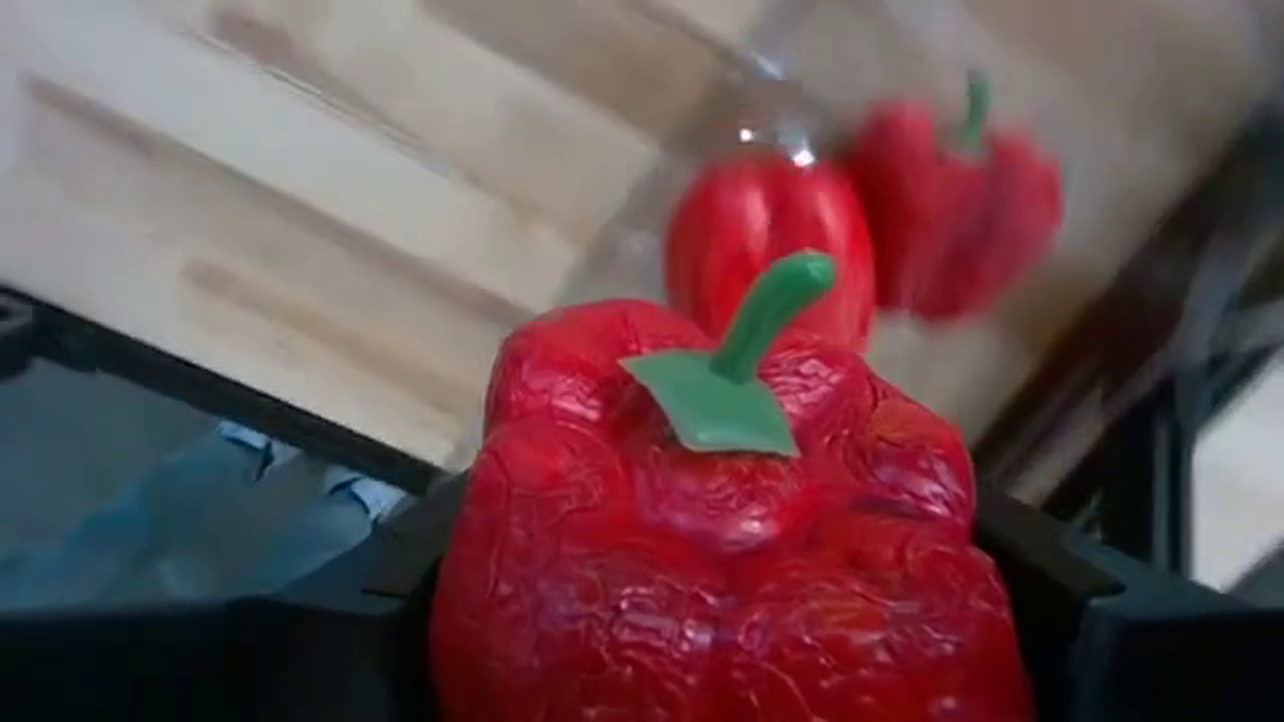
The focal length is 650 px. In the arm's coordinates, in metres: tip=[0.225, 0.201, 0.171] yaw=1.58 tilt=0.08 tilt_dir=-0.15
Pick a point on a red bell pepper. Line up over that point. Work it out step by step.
Red bell pepper: pixel (733, 542)
Going straight down, the gripper lands at: (687, 259)
Gap right in the image ≈ -0.002 m
Gap up in the image ≈ 0.019 m, ignoring height (the point only appears below the landing spot because of the viewpoint)
Image right, in the arm's axes = (cos(yaw), sin(yaw)) = (cos(1.58), sin(1.58)) = (-0.009, 1.000)
Image up, in the arm's axes = (-sin(yaw), cos(yaw)) = (-1.000, -0.009)
Move = gap right × image right + gap up × image up = -0.002 × (-0.009, 1.000) + 0.019 × (-1.000, -0.009) = (-0.019, -0.002) m
Target = tip + move = (0.225, 0.201) + (-0.019, -0.002) = (0.206, 0.199) m
Distance to move = √((-0.019)² + (-0.002)²) = 0.019 m
Already lined up (within 0.02 m)? 0.019 < 0.02, so yes
